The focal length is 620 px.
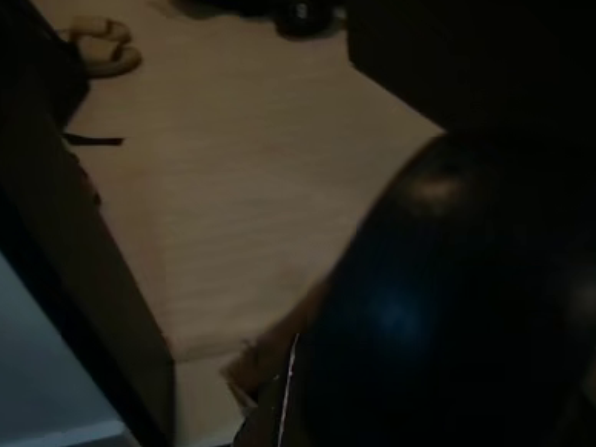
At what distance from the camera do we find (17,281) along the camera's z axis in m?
0.544

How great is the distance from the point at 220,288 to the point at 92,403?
28.9 centimetres

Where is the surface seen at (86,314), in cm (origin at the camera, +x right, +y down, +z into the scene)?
(-18.9, 8.1, 58.1)

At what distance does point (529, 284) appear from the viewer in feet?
0.203

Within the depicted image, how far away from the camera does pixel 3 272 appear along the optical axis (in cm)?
53.3

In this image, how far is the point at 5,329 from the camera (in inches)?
22.97

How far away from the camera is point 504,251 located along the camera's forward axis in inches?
2.49

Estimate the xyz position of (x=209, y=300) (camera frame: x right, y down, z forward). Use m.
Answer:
(-0.128, 0.112, 0.930)

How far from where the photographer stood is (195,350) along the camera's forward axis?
0.873 m

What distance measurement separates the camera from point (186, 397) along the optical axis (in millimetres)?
827

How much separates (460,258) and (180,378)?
2.713ft

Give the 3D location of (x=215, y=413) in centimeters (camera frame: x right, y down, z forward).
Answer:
(-10.2, 24.1, 80.6)

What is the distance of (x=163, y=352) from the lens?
83.0 centimetres

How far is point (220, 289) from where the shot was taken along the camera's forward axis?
3.088 ft
